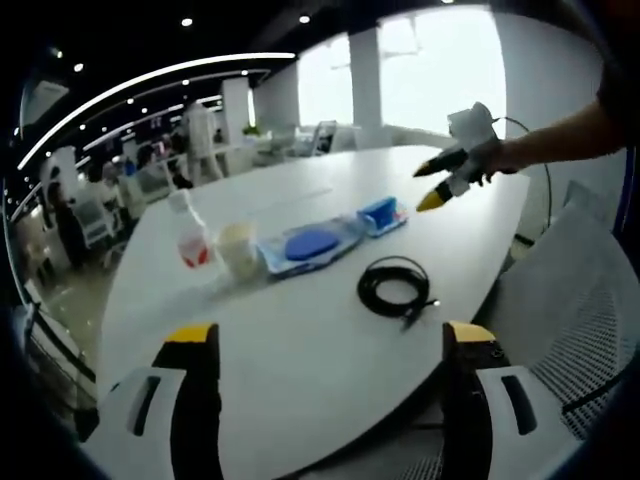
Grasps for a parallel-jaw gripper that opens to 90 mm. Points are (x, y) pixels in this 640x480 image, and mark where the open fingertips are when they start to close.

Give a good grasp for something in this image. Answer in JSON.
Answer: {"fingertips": [[409, 291], [434, 296]]}

